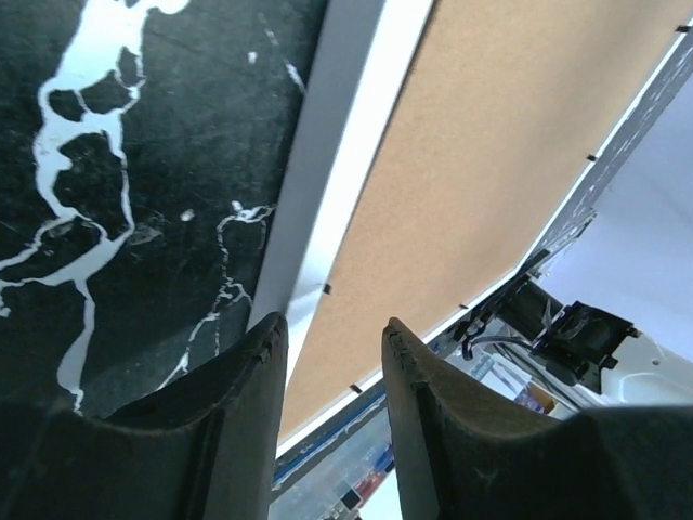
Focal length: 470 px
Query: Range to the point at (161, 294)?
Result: Its depth is about 12.2 centimeters.
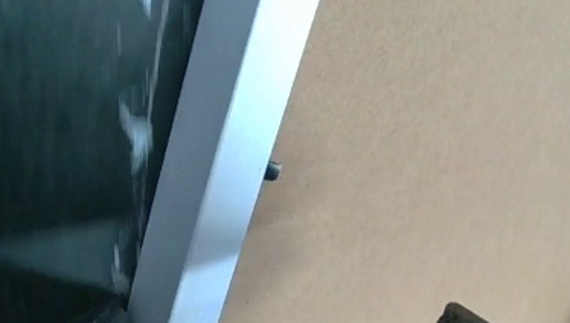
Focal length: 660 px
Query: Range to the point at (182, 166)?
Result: Its depth is about 13.5 centimeters.
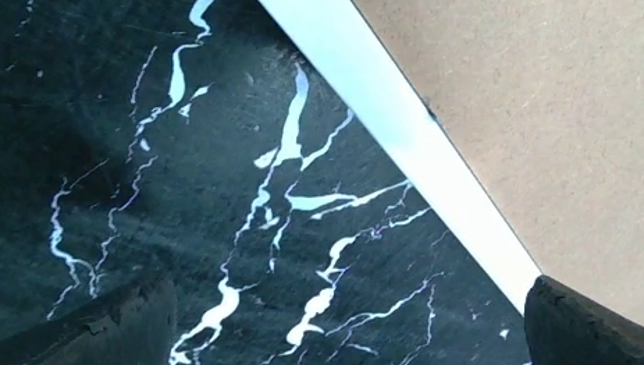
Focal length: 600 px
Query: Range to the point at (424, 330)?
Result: Its depth is about 24.0 centimeters.
